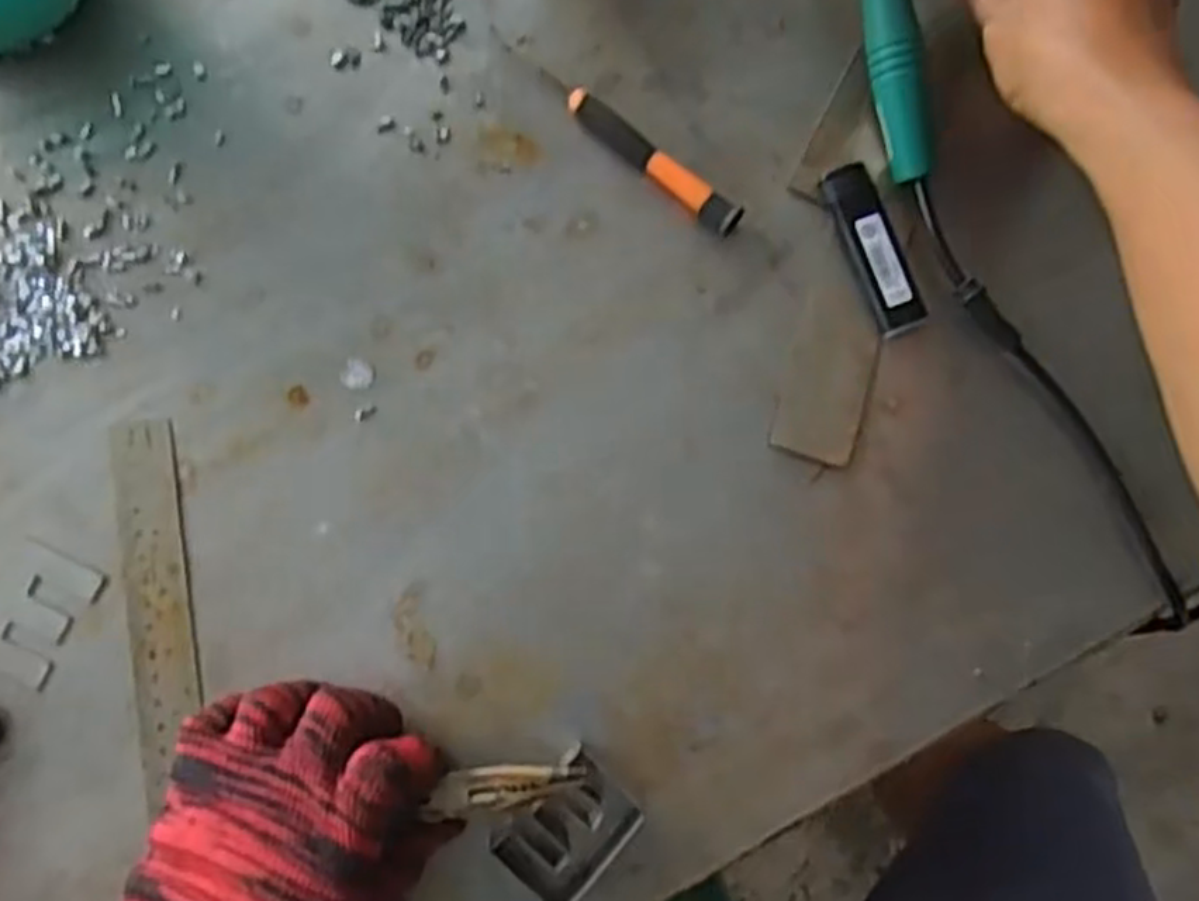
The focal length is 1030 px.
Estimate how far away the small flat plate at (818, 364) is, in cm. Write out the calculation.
Opposite edges: (851, 286), (805, 459)
Actual size ≈ 8.2 cm
Apparent size = sqrt((851 - 805)^2 + (459 - 286)^2) = 179 px
Depth = focal length * actual size / apparent size = 1030 * 8.2 / 179 = 47.2 cm
